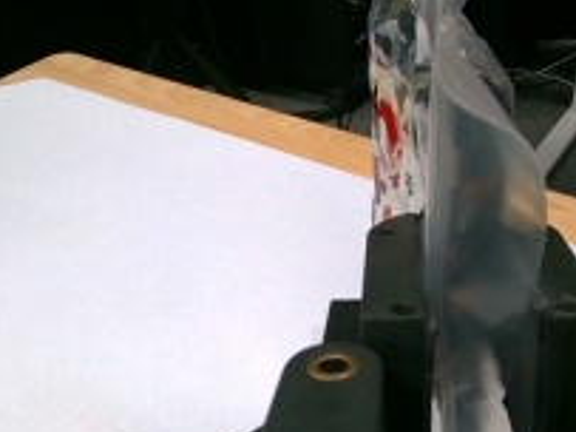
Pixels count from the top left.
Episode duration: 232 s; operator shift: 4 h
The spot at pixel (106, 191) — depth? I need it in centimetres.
53.1cm.
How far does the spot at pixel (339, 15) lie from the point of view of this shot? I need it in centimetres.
169.4cm.
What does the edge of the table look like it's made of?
Light-coloured wood
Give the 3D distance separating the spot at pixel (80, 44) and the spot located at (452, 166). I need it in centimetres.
162.5cm.
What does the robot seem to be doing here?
The gripper seems to be holding a piece of clear plastic packaging over a table.
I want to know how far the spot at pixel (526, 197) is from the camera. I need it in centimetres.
7.6cm.
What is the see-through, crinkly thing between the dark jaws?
Clear plastic packaging
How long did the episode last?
The episode lasted 232 s.
